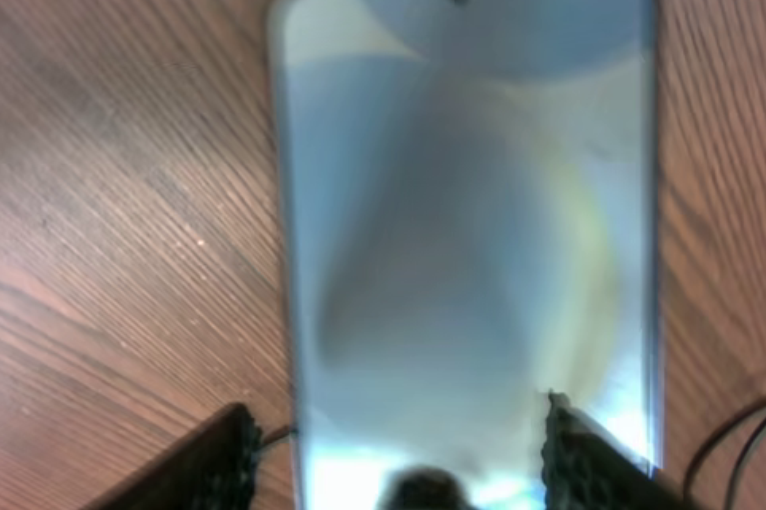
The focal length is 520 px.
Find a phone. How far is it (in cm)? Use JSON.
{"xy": [464, 78], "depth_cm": 19.6}
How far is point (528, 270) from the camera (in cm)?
21.7
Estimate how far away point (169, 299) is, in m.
0.25
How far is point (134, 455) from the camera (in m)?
0.31
